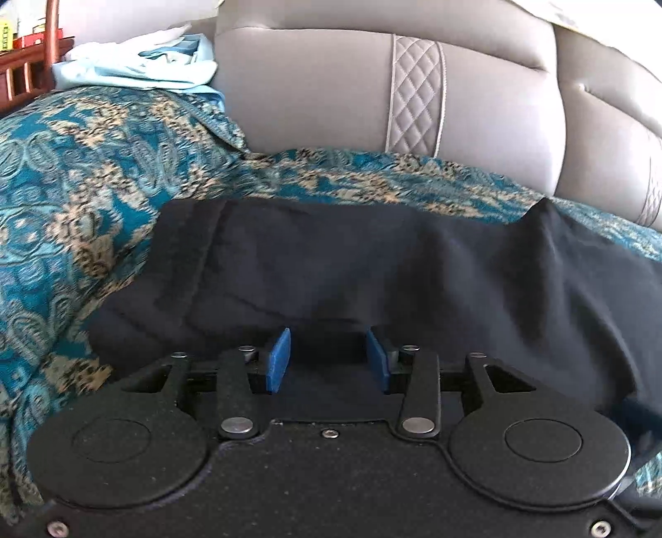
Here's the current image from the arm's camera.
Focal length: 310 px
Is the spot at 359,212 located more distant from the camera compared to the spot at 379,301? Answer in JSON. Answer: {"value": true}
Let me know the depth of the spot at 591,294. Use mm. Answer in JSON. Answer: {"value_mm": 184}
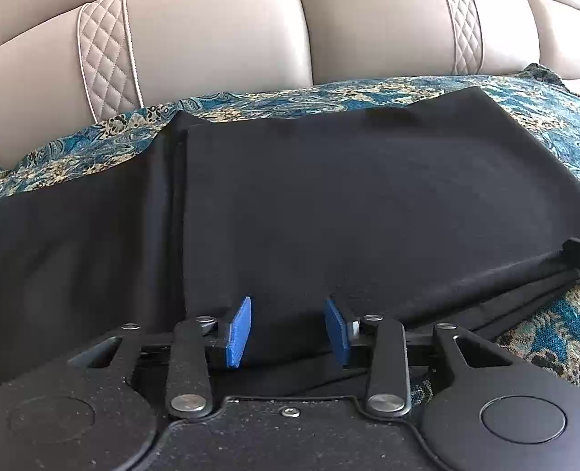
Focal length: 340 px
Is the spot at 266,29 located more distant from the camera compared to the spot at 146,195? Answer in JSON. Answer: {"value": true}
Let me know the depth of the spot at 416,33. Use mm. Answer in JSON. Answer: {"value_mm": 513}
